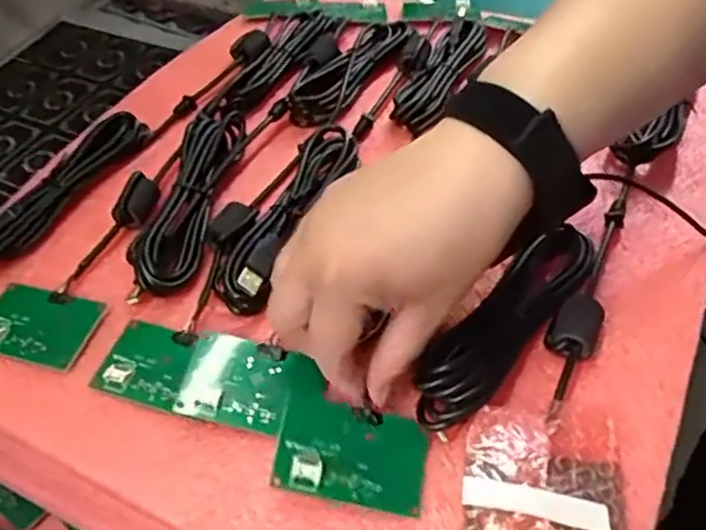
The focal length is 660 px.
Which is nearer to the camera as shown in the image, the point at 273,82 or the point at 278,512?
the point at 278,512

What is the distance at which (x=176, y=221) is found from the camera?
0.404 metres

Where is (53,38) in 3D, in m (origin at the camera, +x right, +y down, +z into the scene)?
(-0.388, -0.294, 0.861)

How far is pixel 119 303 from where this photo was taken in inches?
15.25

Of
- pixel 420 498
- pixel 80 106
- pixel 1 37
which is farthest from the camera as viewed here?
pixel 1 37

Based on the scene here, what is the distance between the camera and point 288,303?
29.4 cm

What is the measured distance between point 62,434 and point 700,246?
0.370 meters

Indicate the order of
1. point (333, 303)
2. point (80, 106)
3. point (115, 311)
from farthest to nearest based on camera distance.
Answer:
point (80, 106), point (115, 311), point (333, 303)

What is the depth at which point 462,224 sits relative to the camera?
27.7 centimetres

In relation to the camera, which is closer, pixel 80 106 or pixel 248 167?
pixel 248 167

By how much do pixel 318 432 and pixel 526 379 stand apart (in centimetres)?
11.1

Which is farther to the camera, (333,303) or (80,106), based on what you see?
(80,106)

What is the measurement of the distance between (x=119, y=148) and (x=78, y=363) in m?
0.169

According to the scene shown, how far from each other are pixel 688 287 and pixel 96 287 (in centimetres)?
34.0

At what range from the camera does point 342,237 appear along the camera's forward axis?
28.0 cm

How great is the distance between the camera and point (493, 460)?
30.3 cm

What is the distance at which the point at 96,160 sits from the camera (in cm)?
45.2

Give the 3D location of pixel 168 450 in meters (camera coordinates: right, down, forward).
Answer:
(-0.092, 0.093, 0.333)

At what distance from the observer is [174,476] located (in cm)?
32.5

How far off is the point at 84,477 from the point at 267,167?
0.746 ft

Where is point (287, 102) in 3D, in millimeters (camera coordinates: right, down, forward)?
(-47, -116, 476)

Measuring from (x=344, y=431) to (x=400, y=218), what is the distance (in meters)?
0.108

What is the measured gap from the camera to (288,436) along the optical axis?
0.308m
